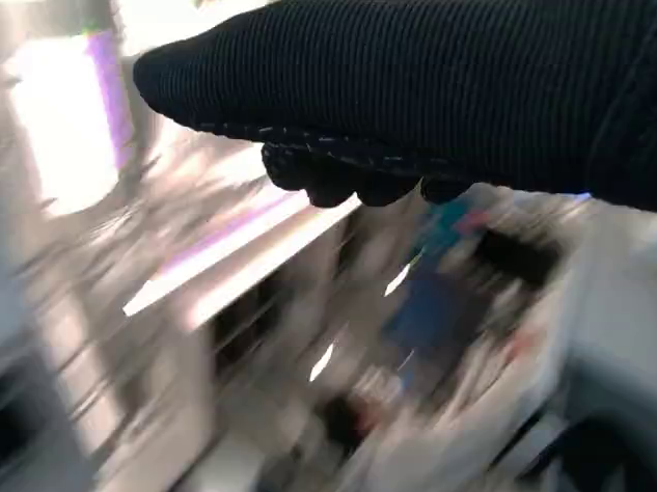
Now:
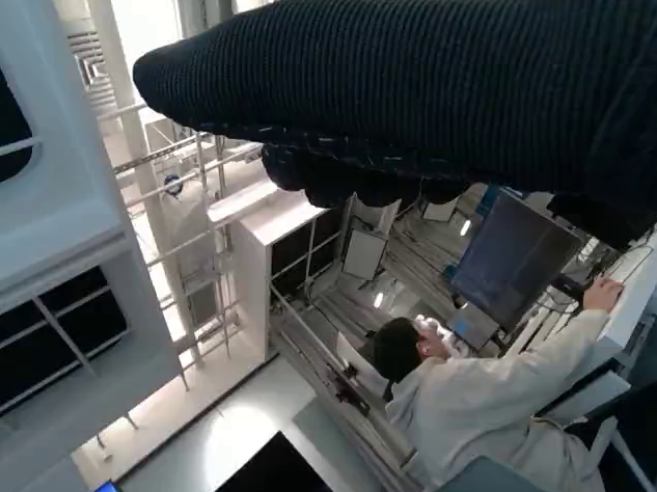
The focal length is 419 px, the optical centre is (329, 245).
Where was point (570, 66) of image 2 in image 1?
on the gripper
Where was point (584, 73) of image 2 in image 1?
on the gripper
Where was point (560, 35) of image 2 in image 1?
on the gripper
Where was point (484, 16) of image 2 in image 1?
on the gripper
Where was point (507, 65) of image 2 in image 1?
on the gripper
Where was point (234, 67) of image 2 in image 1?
on the gripper
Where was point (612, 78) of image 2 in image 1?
on the gripper
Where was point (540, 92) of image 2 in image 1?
on the gripper
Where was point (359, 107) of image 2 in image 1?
on the gripper
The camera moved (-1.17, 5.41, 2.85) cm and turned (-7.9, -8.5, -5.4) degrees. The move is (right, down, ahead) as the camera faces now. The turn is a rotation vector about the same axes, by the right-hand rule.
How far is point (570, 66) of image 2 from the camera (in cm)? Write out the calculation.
Match in image 1: it moves with the camera, so can't triangulate
Estimated depth ≈ 5.3 cm
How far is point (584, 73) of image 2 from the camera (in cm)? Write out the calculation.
Match in image 1: it moves with the camera, so can't triangulate
Estimated depth ≈ 5.2 cm
